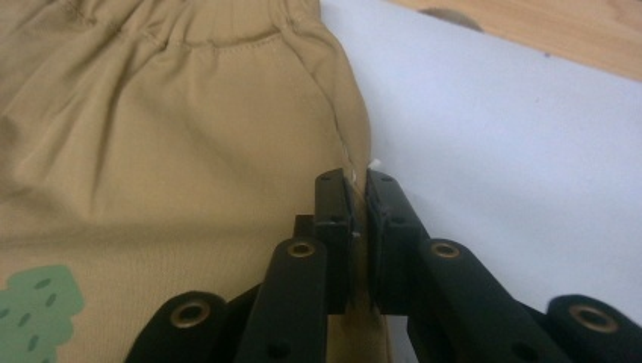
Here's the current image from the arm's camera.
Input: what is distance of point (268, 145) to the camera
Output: 10.2 centimetres
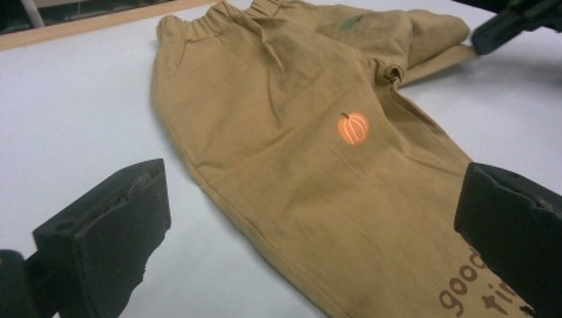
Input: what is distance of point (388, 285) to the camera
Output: 15.6 centimetres
